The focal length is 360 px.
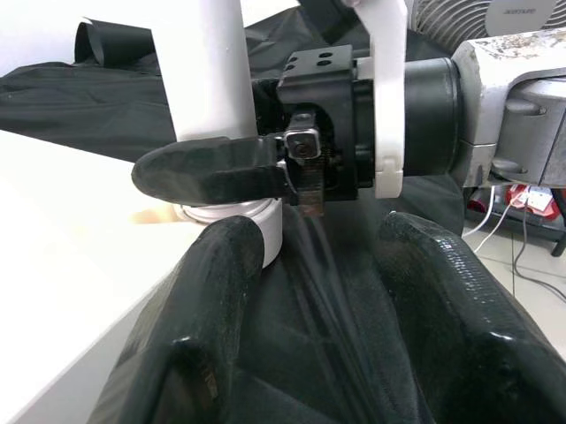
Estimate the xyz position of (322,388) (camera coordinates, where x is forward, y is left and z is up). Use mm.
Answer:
(129, -13, -64)

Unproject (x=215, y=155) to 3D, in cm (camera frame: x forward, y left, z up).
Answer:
(12.5, 2.5, 1.9)

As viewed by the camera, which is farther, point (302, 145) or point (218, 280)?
point (302, 145)

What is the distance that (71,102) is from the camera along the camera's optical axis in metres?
0.365

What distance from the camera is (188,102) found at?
135mm

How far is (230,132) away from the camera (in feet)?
0.460

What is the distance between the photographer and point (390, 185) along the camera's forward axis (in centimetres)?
13.6

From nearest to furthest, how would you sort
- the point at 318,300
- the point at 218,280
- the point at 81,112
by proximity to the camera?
1. the point at 218,280
2. the point at 318,300
3. the point at 81,112

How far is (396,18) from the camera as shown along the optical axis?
10.7cm

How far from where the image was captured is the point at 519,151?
0.418ft

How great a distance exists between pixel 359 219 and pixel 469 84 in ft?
0.322

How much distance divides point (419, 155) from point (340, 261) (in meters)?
0.068

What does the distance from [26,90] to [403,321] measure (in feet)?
1.534

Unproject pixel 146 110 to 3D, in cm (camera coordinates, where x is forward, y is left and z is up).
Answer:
(34.2, 13.4, 9.5)

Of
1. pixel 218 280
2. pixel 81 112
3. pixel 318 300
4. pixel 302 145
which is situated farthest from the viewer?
pixel 81 112

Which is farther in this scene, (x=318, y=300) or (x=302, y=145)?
(x=318, y=300)

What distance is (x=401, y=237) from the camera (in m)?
0.084

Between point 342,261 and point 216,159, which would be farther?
point 342,261

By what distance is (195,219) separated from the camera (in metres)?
0.157

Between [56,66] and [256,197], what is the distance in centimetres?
48.6

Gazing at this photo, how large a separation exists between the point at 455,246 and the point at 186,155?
0.306ft

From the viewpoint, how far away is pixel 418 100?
0.421 feet

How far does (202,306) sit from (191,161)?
7.7cm
